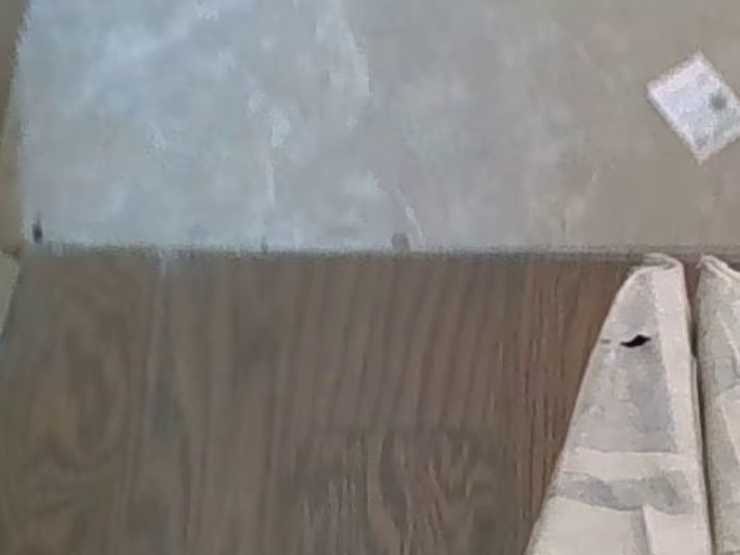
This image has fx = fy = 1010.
point <709, 205> observed depth - 28 inches
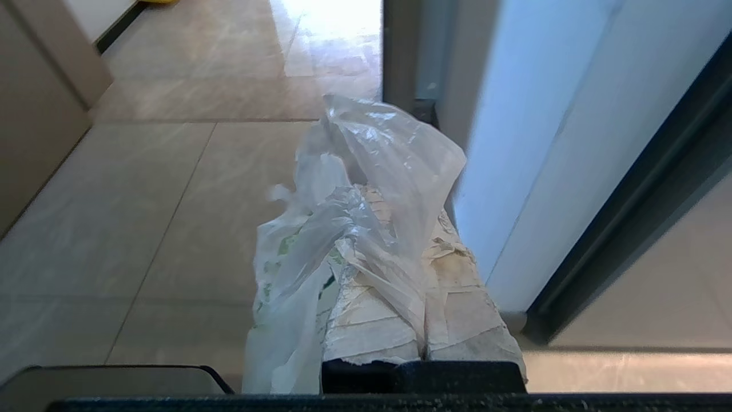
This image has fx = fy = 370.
point <496, 281> observed depth - 23 inches
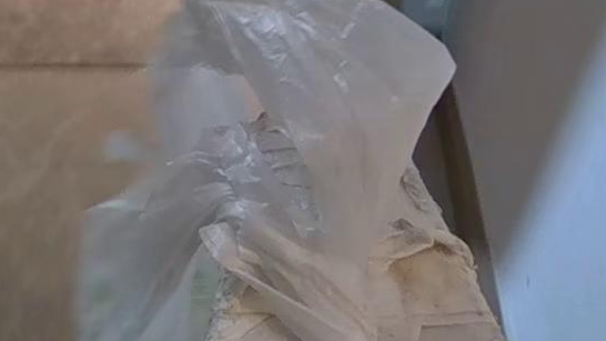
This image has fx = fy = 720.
point <519, 79> observed depth - 27 inches
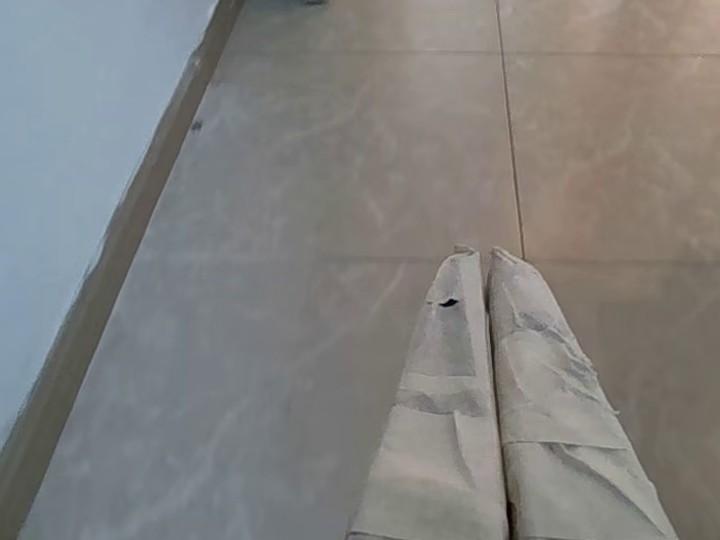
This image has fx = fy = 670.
point <527, 142> observed depth - 47 inches
